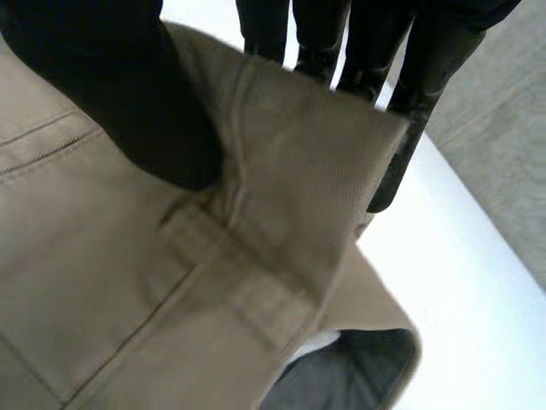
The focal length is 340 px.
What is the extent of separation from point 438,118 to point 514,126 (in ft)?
0.396

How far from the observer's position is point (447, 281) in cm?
40.6

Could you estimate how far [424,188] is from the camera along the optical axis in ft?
1.615

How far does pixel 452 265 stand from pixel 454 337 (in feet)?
0.321

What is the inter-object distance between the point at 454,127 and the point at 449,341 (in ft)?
1.290

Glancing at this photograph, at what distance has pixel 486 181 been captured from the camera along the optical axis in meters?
0.561

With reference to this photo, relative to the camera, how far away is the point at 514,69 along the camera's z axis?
52.6 centimetres

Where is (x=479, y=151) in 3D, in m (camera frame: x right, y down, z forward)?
(0.357, -0.086, 0.567)

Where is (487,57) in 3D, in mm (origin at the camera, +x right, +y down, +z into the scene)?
(360, -239, 551)

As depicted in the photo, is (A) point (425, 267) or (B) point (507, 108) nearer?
(A) point (425, 267)

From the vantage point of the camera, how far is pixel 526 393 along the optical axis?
0.355 meters

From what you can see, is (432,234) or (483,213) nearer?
(432,234)

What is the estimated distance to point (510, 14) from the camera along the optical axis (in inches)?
20.70

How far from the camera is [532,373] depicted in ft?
1.230

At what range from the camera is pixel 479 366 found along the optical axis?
0.353m

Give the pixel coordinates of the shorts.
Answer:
[127, 290]

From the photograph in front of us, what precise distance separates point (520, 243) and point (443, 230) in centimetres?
17.9
